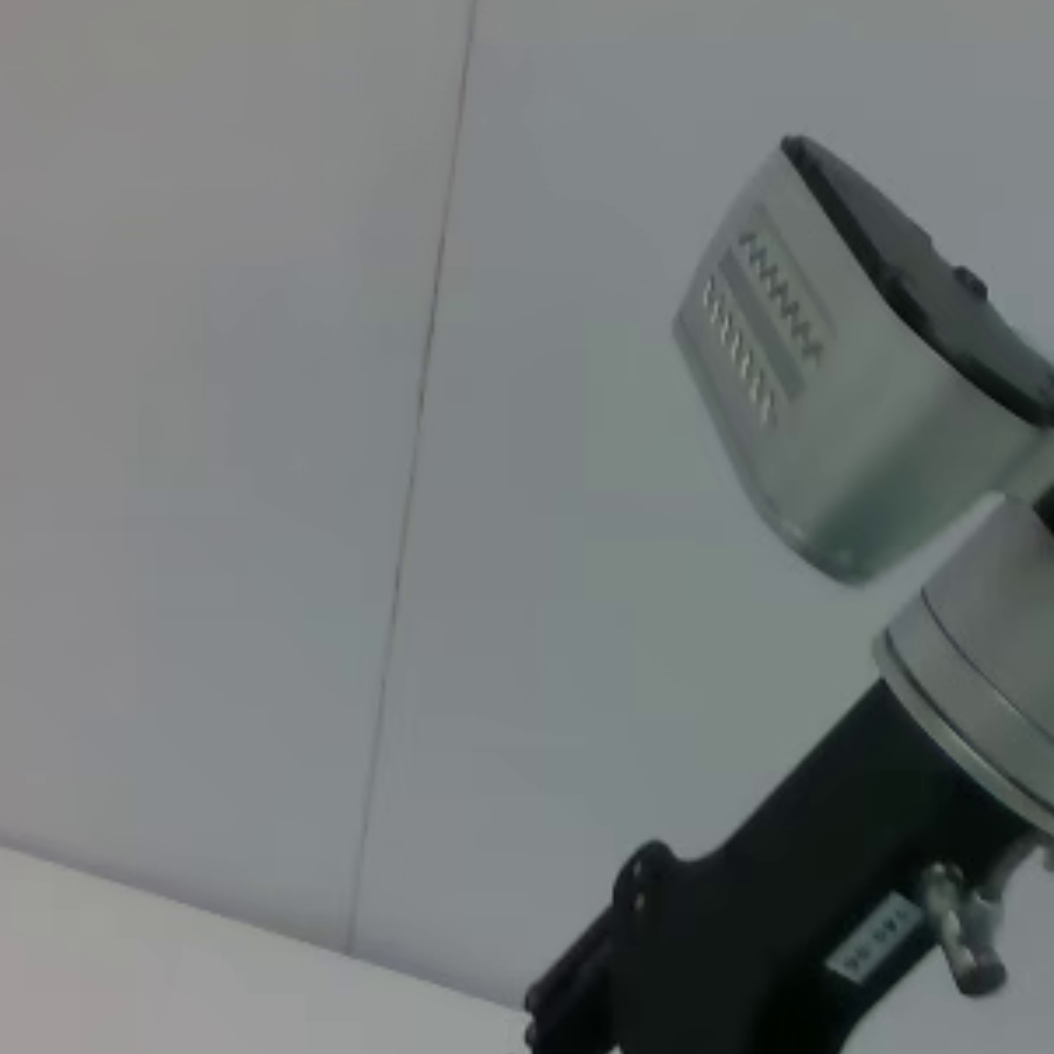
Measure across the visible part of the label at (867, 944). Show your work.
True span ≈ 2.4 cm
Opposite edges: (836, 976), (908, 905)
Span in the image = √((908 − 836)² + (976 − 905)²) = 101 px
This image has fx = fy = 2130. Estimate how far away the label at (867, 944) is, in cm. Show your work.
Distance from the camera = focal length × true span ÷ span in the image = 2130 × 2.4 ÷ 101 = 50.6 cm
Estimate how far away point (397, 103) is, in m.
0.980
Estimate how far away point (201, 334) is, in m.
1.037
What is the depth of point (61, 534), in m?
1.083
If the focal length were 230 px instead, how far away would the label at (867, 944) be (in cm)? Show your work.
Distance from the camera = focal length × true span ÷ span in the image = 230 × 2.4 ÷ 101 = 5.5 cm
